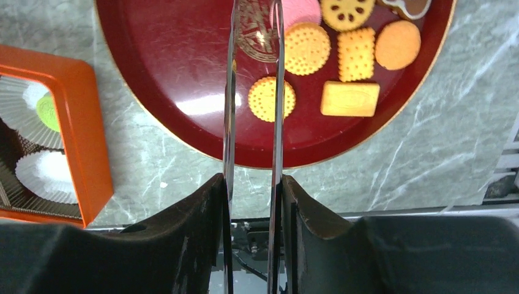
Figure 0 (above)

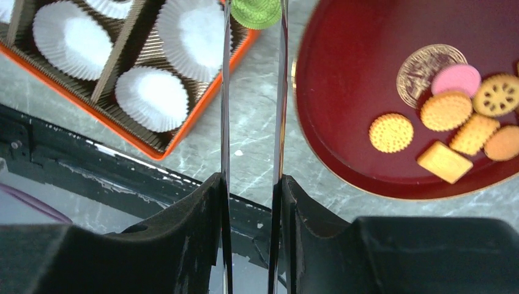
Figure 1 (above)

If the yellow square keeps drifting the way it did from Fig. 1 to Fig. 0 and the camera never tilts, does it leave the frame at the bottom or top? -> top
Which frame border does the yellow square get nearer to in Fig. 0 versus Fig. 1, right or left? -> left
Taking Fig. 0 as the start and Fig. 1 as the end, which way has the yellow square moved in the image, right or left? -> right
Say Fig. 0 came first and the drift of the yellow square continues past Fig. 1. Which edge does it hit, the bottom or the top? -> the bottom
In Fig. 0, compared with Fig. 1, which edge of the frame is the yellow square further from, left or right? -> right
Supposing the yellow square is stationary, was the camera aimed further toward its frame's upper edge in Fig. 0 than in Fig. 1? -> no
